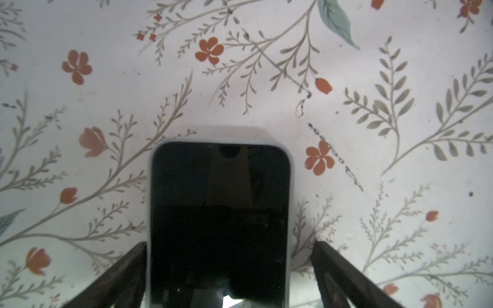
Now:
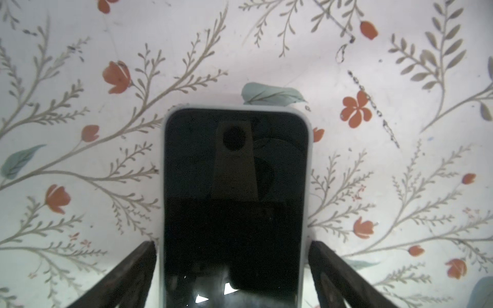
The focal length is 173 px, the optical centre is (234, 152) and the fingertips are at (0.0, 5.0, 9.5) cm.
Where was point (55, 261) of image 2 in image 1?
out of view
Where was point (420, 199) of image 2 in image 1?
[389, 239]
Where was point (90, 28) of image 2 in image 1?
[66, 99]
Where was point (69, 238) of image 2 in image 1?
[50, 300]
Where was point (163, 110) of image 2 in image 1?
[138, 169]
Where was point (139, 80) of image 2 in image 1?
[113, 144]
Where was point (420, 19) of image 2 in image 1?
[369, 73]
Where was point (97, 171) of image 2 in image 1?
[77, 232]
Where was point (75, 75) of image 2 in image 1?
[53, 142]
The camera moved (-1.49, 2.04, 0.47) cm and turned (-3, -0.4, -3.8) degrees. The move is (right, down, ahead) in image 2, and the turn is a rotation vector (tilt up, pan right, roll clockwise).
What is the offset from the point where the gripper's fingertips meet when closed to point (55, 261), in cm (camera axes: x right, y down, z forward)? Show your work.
Same point in image 1: out of view, so can't triangulate
Depth ≈ 9.7 cm
Right of the camera ≈ -10.1 cm
Down from the camera ≈ 5.8 cm
From the fingertips = (right, down, depth) - fingertips = (-10.1, 5.8, 9.7) - (0.0, 5.0, 9.5) = (-10.1, 0.8, 0.2) cm
Between the fingers? no
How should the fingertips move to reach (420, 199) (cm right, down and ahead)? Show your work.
Same point in image 1: (389, 239)
Lens distortion: small
Without the rotation = (389, 239) rotated by (3, 0.4, 3.8) degrees = (381, 238)
Disparity in x = 381 - 420 = -39 px
Pixels from centre = 381 - 234 = 147 px
Depth = (focal length · move right - pixels from centre · move ahead) / disparity = (173 · (-1.49) - 147 · 0.47) / (-39) = (-257.77 - 69.09) / (-39) = -326.86 / (-39) = 8.4 cm
Right of the camera ≈ 9.1 cm
Down from the camera ≈ 2.1 cm
From the fingertips = (right, down, depth) - fingertips = (9.1, 2.1, 8.4) - (0.0, 5.0, 9.5) = (9.1, -2.9, -1.1) cm
Between the fingers? no
